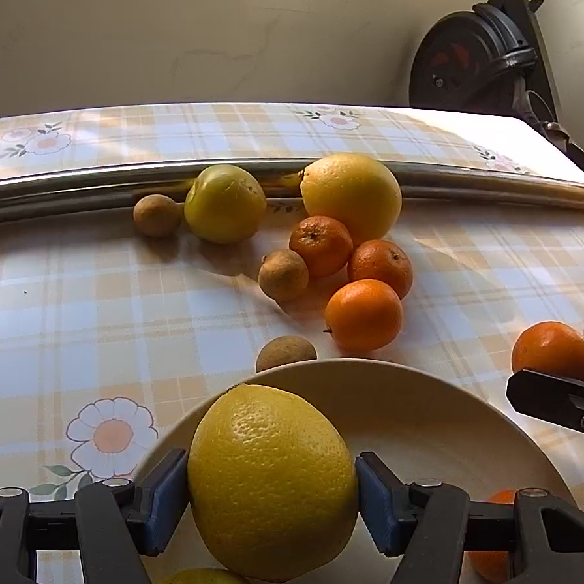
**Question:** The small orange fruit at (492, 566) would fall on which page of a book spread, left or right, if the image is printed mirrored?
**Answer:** left

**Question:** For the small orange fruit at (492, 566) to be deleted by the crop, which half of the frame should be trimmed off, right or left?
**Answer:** right

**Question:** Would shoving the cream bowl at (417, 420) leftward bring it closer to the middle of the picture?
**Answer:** yes

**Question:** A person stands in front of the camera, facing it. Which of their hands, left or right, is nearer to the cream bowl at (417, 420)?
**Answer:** left

